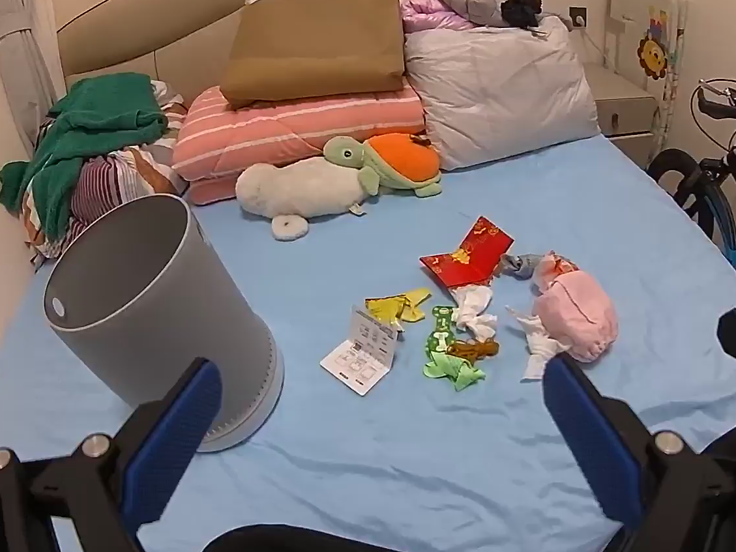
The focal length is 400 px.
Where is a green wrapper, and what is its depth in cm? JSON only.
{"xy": [444, 361], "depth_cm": 53.6}
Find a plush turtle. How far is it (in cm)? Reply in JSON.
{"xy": [379, 162], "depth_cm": 82.2}
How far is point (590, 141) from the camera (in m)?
0.955
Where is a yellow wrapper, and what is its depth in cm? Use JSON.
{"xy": [397, 309], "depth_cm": 61.5}
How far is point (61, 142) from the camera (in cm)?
78.3
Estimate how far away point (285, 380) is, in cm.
56.5
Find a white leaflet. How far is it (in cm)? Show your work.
Pixel: (362, 358)
Opposite edges: (344, 384), (381, 322)
Span in pixels = √((381 − 344)² + (384 − 322)²) = 72 px
Real span ≈ 10.6 cm
Depth = focal length × real span ÷ span in pixels = 400 × 10.6 ÷ 72 = 58.9 cm
